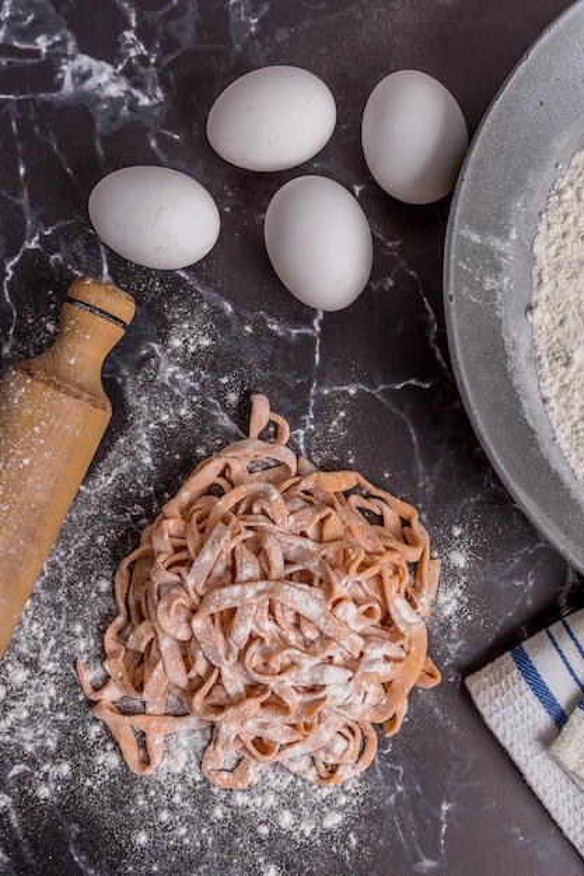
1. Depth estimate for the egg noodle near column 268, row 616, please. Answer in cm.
Depth: 61.0 centimetres.
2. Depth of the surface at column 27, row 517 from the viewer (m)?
About 0.587 metres.
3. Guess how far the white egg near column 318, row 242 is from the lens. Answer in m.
The depth is 0.598 metres.
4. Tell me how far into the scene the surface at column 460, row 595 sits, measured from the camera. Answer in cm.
That's 65.0 centimetres.
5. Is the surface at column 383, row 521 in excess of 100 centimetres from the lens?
No.
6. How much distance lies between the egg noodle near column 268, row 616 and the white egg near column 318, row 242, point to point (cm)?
Estimated: 15.6 centimetres.
